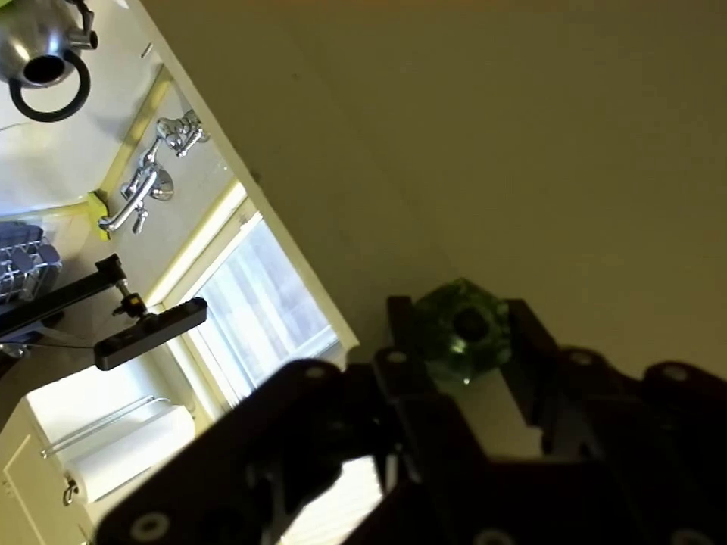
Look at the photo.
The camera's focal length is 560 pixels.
Operator: Please tell me the depth of the spot at pixel (94, 278) as seen from the camera. Answer in inches. A rough figure will do.
Robot: 30in
Operator: If I'm looking through this camera, how far away is the spot at pixel (1, 484), in inches? A rough figure will do.
Robot: 54in
Operator: Measured from the camera, is the spot at pixel (29, 40) farther than the spot at pixel (154, 241)?
Robot: No
